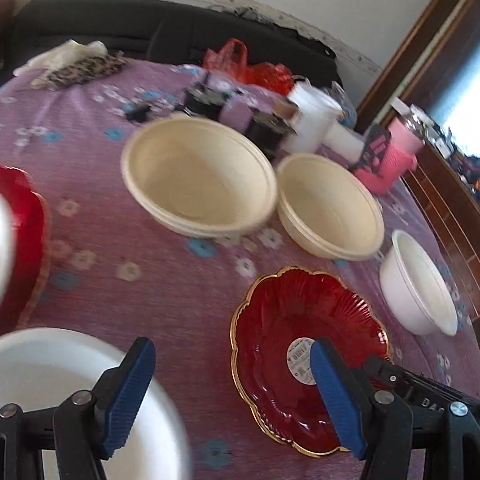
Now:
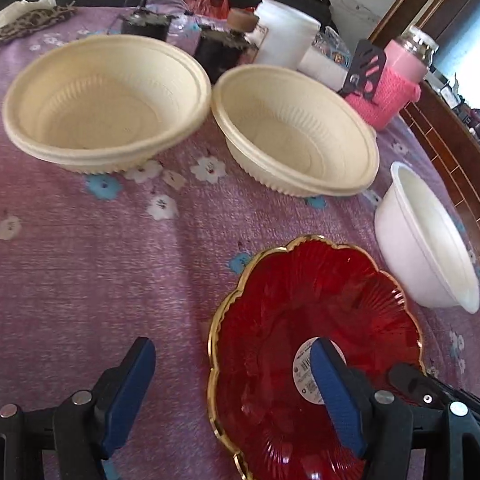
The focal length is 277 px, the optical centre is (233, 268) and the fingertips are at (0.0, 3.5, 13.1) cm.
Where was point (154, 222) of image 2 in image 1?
[242, 278]
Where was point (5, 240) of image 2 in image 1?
[128, 281]
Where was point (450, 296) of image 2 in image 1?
[432, 324]
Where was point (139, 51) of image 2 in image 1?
[219, 138]
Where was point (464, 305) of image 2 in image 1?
[445, 331]
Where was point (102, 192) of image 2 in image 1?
[201, 251]
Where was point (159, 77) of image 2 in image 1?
[236, 165]
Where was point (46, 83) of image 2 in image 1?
[149, 153]
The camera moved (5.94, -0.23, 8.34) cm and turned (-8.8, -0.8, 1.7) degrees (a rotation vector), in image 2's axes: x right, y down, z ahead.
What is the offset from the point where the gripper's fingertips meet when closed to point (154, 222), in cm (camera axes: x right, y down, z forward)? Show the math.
Same point in image 1: (242, 278)
Lens distortion: small
Corrected for the turn = (242, 278) rotated by (8.8, 0.8, -1.7) degrees = (246, 235)
Disparity in x = 246 − 154 = 92 px
Pixels from centre = 246 − 233 = 13 px
Depth = (focal length × move right − pixels from centre × move ahead) / disparity = (277 × 5.94 − 13 × 8.34) / 92 = (1645.38 − 108.42) / 92 = 1536.96 / 92 = 16.7 cm
Right of the camera ≈ -4.9 cm
Down from the camera ≈ -2.9 cm
From the fingertips = (right, down, depth) − fingertips = (-4.9, -2.9, 16.7) − (0.0, 3.5, 13.1) = (-4.9, -6.4, 3.6) cm
Would the fingertips close on that exact spot? no
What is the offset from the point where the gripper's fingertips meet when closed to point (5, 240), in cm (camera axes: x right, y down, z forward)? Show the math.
Same point in image 1: (128, 281)
Lens distortion: too large to triangulate
Depth ≈ 12.5 cm
Right of the camera ≈ -13.9 cm
Down from the camera ≈ -1.7 cm
From the fingertips = (right, down, depth) − fingertips = (-13.9, -1.7, 12.5) − (0.0, 3.5, 13.1) = (-13.9, -5.2, -0.6) cm
Would the fingertips close on that exact spot? no
